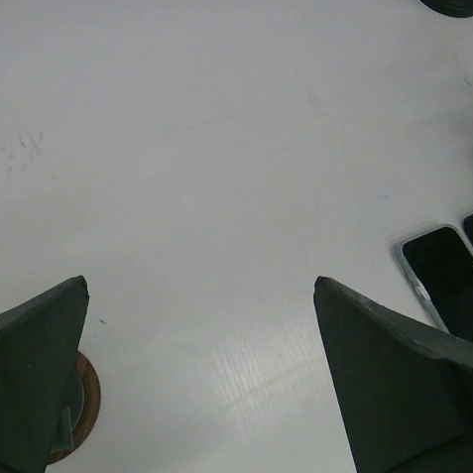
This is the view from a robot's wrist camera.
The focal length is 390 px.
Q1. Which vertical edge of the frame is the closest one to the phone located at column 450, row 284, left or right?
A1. Right

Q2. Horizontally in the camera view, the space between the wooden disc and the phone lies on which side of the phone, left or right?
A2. Left

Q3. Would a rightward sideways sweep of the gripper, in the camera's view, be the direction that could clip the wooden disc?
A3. No

